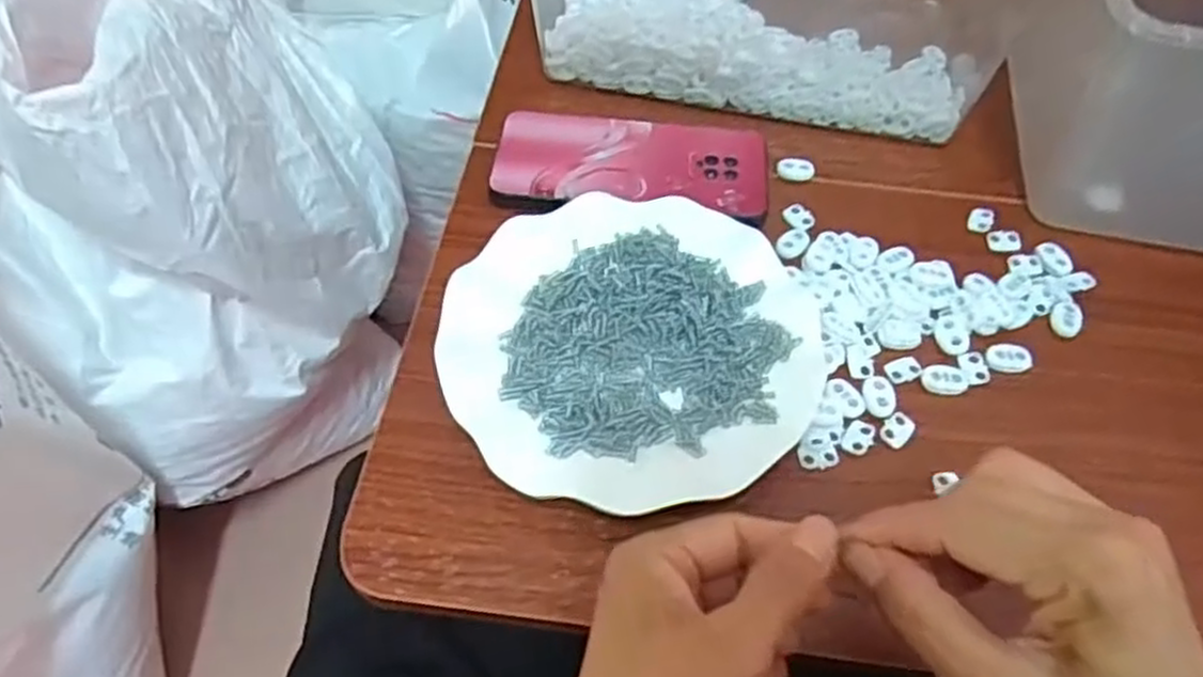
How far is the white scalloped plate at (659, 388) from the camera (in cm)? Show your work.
Edges: (434, 358), (827, 361)
Actual span ≈ 19.8 cm
Apparent span = √((827 - 434)² + (361 - 358)²) = 393 px
Focal length ≈ 810 px
Depth = focal length · actual span / apparent span = 810 · 19.8 / 393 = 40.8 cm
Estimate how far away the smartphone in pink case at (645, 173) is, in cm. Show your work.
Edges: (495, 152), (768, 177)
Actual span ≈ 16.6 cm
Apparent span = √((768 - 495)² + (177 - 152)²) = 274 px
Depth = focal length · actual span / apparent span = 810 · 16.6 / 274 = 49.1 cm
